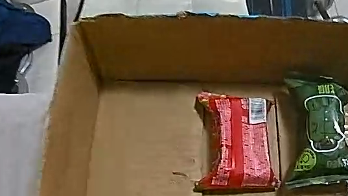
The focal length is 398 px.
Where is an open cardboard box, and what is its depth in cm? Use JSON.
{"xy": [68, 161], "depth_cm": 35.9}
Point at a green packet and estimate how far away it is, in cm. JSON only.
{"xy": [321, 132], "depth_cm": 38.2}
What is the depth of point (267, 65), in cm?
43.6
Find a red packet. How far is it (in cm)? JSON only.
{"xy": [237, 143], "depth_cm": 40.4}
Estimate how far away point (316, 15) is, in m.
1.399
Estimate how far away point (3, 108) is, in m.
0.443
